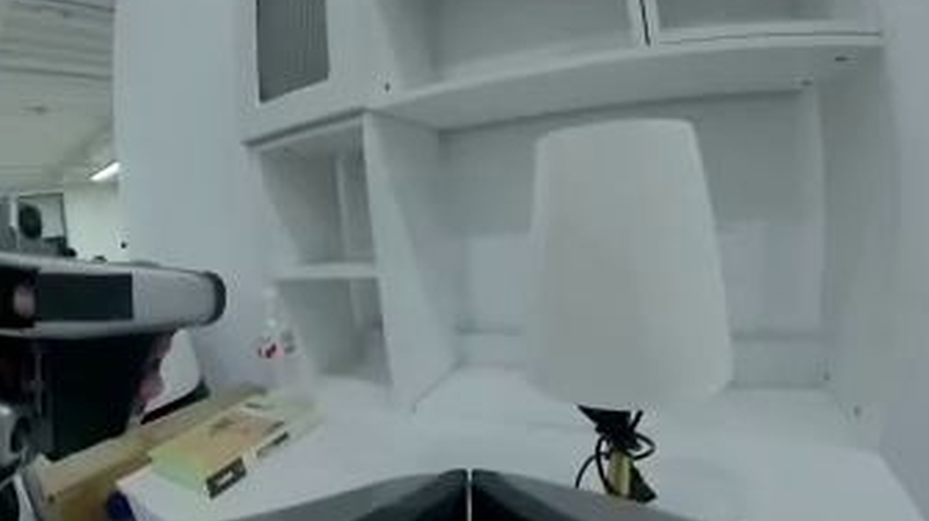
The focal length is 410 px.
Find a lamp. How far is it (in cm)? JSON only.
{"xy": [621, 266], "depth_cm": 23.9}
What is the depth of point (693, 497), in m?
0.409
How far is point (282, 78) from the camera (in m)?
0.672
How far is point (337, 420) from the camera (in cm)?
67.9
